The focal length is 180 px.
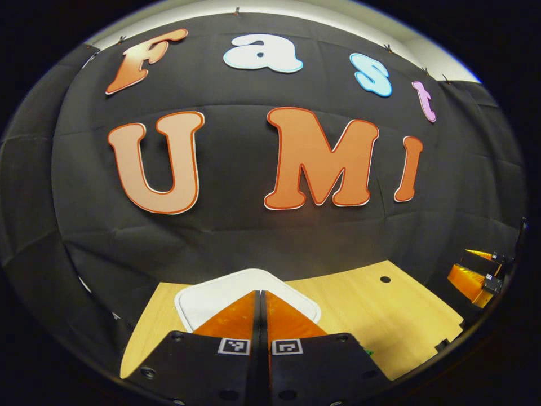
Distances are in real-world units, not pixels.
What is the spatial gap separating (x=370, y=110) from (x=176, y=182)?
2.169 ft

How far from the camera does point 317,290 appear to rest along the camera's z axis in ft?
2.012

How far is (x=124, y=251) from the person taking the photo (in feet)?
1.572

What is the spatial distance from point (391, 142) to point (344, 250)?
19.75 inches

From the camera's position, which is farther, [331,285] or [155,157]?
[331,285]

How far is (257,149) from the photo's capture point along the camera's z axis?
468 mm

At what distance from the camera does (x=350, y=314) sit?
0.462 meters

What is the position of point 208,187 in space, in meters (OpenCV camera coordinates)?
(-0.172, -0.050, 0.480)

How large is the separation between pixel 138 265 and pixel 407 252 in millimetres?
1323

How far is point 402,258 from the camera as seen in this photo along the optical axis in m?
0.780

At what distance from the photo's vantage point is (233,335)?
3.05 inches

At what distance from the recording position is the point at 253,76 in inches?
15.32

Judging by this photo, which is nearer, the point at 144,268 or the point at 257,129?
the point at 257,129

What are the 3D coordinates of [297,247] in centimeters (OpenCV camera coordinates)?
(9.5, 17.6, 60.6)

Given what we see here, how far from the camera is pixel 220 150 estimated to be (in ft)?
1.478

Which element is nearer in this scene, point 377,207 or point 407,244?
point 377,207

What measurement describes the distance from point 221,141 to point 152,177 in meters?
0.233

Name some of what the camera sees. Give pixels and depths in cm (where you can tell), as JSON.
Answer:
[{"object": "garbage bin", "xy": [213, 299]}, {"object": "wooden worktop", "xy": [382, 321], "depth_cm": 39.3}]
